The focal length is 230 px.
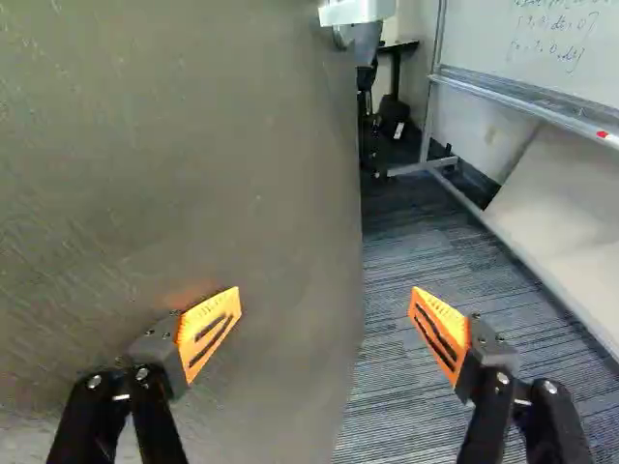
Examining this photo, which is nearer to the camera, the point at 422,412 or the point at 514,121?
the point at 422,412

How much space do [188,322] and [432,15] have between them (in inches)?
100.17

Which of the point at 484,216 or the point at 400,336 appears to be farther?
the point at 484,216

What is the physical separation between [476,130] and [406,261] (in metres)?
1.059

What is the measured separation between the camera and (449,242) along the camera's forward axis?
1.289 m

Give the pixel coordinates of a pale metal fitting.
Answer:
(357, 13)

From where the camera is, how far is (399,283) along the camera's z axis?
3.772 ft

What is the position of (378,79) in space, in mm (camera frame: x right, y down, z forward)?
(666, -1807, 2550)

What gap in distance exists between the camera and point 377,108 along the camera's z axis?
271.7 centimetres

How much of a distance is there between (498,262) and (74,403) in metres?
1.455

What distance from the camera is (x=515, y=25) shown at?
81.2cm

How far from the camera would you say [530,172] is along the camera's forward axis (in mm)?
1052

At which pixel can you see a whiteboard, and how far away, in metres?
(571, 49), 0.653 metres

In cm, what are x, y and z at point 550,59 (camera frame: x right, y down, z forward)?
(76.5, -60.3, 72.1)

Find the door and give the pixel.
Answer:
[194,145]

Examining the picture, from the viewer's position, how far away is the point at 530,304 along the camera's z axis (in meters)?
0.976

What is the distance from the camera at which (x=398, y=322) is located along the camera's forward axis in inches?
39.78

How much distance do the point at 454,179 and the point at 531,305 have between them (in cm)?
105.9

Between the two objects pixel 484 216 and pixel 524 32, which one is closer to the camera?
pixel 524 32

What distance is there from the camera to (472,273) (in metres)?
1.130
